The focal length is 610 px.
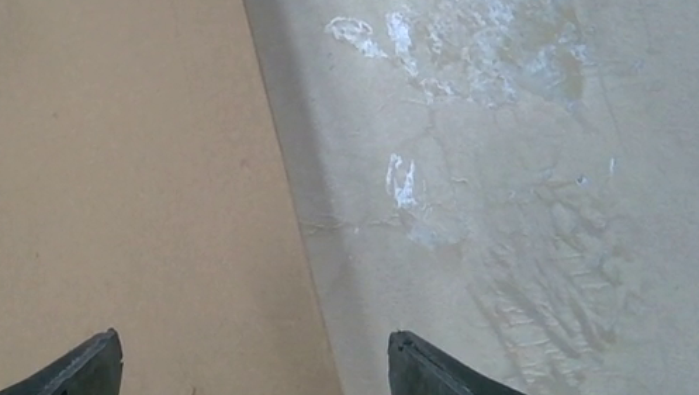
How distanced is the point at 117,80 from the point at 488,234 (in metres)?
0.17

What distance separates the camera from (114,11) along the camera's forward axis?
0.802ft

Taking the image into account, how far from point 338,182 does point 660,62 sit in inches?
5.57

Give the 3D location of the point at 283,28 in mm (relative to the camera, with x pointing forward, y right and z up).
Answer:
(300, -33, 82)

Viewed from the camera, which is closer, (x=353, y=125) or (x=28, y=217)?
(x=28, y=217)

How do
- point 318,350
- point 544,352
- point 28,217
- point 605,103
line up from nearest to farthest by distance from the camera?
point 318,350 → point 28,217 → point 544,352 → point 605,103

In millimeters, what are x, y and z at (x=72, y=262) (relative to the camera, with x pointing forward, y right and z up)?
(221, -106, -25)

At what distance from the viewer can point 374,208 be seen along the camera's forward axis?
0.27 metres

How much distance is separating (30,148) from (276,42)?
0.414ft

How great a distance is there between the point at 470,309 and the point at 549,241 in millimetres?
42

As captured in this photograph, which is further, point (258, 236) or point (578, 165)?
point (578, 165)

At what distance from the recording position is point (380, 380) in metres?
0.26

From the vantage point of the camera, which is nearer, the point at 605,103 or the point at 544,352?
the point at 544,352

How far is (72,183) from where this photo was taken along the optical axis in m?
0.23

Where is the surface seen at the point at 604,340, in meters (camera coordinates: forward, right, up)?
(0.250, 0.098, -0.056)

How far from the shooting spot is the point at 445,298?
0.26 metres

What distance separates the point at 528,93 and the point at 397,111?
0.06 m

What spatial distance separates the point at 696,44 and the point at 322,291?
0.18m

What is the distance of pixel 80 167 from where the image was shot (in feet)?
0.75

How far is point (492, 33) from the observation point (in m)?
0.28

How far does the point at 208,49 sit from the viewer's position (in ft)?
0.77

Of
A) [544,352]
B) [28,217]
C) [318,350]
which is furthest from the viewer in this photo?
[544,352]

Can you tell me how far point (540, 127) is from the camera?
0.896 feet
